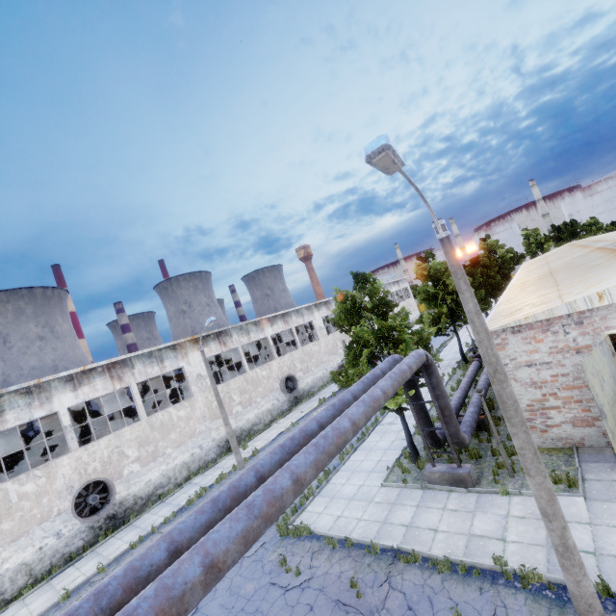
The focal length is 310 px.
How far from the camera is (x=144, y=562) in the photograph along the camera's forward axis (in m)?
4.53

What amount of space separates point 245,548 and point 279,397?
1076 inches

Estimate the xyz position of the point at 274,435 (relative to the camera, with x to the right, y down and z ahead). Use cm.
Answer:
(-276, 1060, 2561)

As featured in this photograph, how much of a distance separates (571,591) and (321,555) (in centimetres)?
716

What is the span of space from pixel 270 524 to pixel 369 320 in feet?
36.4

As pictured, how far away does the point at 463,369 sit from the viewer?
80.6ft

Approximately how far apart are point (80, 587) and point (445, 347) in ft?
111

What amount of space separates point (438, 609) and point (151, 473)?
1959 centimetres

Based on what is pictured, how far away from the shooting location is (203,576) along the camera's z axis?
4.04 meters

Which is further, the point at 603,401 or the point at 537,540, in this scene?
the point at 603,401

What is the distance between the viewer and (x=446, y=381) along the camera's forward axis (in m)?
23.2

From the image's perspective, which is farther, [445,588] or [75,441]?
[75,441]

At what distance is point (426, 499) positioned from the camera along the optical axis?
1170 cm

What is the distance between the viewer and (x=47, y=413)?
18.0m

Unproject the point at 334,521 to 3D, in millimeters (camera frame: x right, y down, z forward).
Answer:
(1061, 8550, 12352)

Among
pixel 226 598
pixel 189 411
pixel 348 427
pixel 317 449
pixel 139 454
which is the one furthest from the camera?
pixel 189 411

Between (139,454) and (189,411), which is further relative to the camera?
(189,411)

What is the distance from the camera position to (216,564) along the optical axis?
4184 mm

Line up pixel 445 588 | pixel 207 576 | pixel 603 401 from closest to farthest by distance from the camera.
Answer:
pixel 207 576
pixel 445 588
pixel 603 401

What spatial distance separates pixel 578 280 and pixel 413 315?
5213 cm

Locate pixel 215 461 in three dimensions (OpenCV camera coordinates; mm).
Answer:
(-7365, 12173, 24422)

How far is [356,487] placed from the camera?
46.2 ft

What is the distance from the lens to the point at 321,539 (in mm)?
11586
